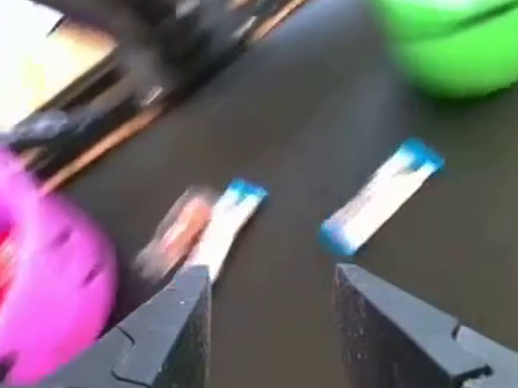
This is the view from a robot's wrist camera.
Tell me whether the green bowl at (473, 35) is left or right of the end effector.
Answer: That's right.
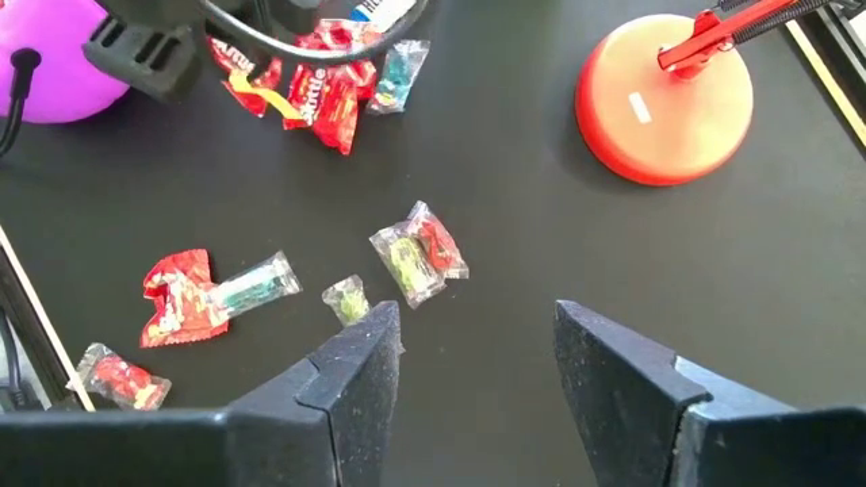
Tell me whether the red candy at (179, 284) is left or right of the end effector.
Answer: That's left.
